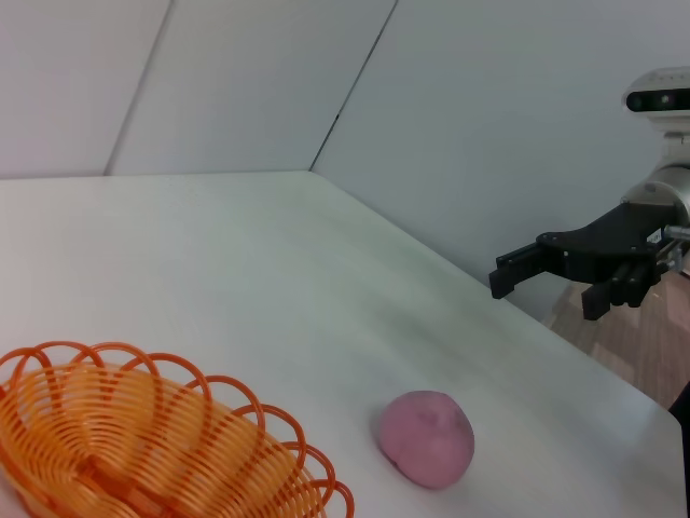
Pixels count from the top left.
the peach at 425,437 camera distance - 41.2 cm
distance the peach at 425,437 to pixel 329,43 - 52.3 cm
pixel 512,444 z distance from camera - 53.7 cm
farther one between pixel 344,439 and pixel 123,458 - Pixel 344,439
lens-to-pixel 104,257 distance - 49.2 cm
closer: pixel 329,43 or pixel 98,390 - Pixel 98,390
